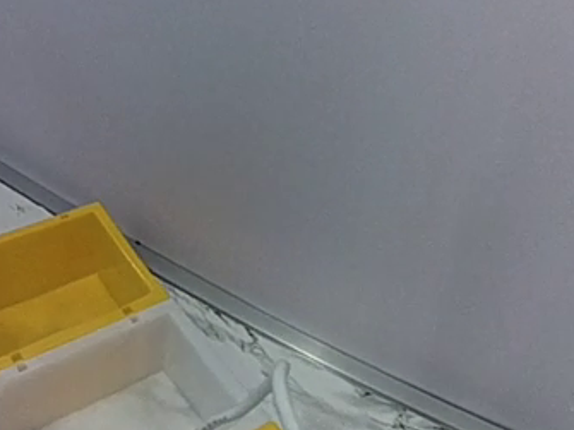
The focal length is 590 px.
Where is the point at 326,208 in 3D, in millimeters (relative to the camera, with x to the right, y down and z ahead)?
(30, -5, 450)

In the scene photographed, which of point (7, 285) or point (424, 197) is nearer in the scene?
point (424, 197)

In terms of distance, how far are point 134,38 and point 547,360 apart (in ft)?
1.37

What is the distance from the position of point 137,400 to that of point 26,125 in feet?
1.02

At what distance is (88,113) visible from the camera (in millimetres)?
518

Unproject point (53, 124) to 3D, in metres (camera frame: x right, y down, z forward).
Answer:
(-0.230, -0.088, 0.549)

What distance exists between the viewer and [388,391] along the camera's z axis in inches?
19.52

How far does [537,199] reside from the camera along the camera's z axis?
367mm

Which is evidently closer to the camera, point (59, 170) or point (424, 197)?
point (424, 197)

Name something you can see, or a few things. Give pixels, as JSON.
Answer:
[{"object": "white strand", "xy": [285, 420]}]

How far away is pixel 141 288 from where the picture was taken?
1.462 feet

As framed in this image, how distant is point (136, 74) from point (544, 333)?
0.38m

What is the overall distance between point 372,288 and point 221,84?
199 mm

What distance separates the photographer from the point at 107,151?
0.53 metres

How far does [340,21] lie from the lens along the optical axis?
365mm

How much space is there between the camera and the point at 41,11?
47.8 centimetres

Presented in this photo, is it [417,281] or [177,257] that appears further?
[177,257]

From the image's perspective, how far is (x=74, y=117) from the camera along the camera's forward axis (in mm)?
528
